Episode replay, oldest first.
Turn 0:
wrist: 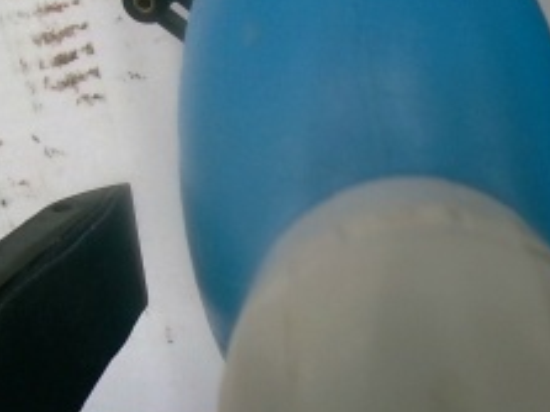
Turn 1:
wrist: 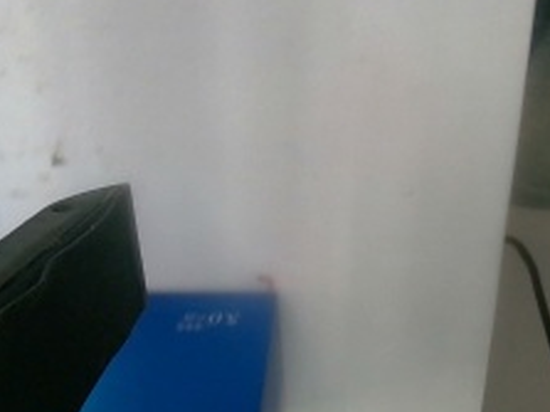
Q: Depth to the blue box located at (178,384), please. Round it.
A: 10 inches.
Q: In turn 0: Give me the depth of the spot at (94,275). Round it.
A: 4 inches.
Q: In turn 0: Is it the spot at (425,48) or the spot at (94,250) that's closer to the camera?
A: The spot at (425,48).
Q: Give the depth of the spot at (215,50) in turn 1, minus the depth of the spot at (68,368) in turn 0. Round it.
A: 7 inches.
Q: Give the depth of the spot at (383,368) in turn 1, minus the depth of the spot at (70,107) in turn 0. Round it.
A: 3 inches.
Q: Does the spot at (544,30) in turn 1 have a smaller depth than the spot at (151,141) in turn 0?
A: No.
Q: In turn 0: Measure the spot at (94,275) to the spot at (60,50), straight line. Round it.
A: 8 inches.
